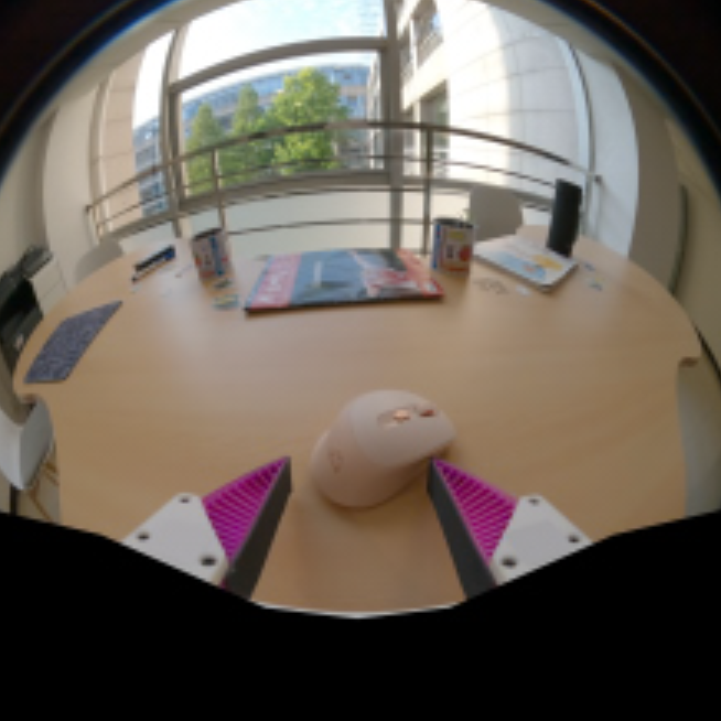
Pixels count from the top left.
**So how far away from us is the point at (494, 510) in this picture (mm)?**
95 mm

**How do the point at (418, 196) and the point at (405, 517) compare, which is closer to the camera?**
The point at (405, 517)

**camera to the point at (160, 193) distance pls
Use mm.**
1423 mm

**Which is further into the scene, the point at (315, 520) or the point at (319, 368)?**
The point at (319, 368)

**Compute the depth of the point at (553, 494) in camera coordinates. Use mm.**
173 mm

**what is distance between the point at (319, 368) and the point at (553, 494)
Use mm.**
250 mm

